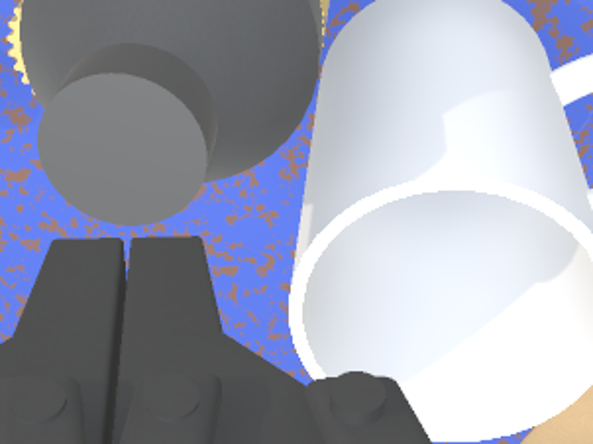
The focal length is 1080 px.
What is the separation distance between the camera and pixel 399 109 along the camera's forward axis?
9.77 inches

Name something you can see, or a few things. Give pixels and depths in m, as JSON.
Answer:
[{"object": "bottle", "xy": [183, 14], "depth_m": 0.195}, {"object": "mug", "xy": [474, 262], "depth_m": 0.307}]

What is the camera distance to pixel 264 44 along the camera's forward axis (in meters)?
0.205

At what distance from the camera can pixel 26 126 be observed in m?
0.349

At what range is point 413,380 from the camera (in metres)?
0.266

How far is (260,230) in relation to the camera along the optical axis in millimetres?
364
